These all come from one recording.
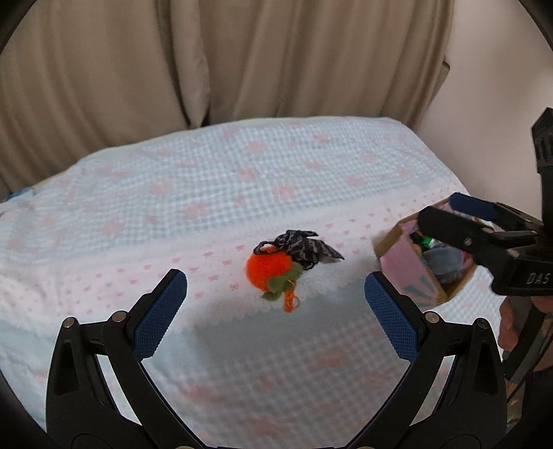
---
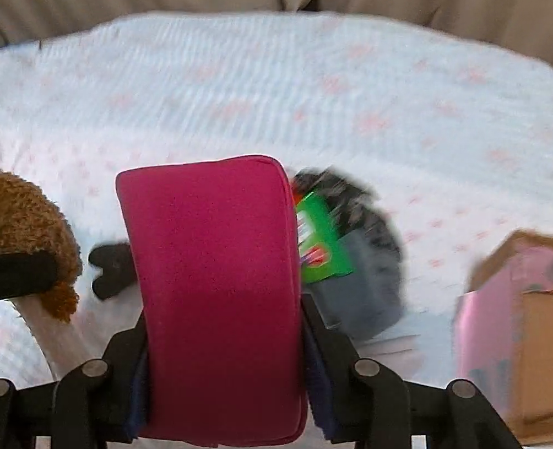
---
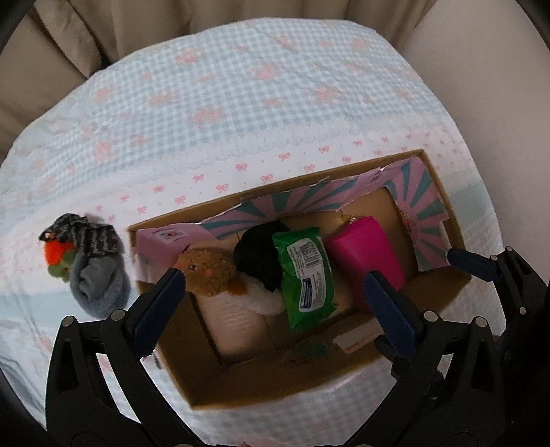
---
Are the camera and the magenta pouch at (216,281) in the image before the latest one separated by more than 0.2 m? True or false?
False.
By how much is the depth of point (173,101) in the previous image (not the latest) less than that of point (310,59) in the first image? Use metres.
0.119 m.
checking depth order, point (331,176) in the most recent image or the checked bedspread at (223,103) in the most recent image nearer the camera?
Point (331,176) in the most recent image.
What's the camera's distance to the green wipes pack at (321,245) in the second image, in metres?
0.267 m.
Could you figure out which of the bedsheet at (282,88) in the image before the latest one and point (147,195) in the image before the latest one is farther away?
The bedsheet at (282,88) in the image before the latest one.
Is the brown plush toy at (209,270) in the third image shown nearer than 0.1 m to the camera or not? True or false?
False.
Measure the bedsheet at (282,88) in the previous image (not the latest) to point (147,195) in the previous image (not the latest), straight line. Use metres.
0.433 m.
